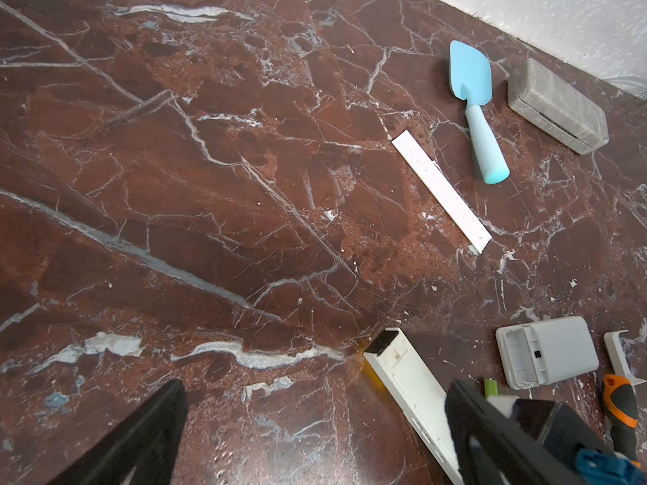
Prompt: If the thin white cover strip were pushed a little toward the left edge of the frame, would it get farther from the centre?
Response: no

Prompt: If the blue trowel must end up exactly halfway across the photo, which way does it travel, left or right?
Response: left

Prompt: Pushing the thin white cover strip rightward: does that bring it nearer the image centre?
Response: no

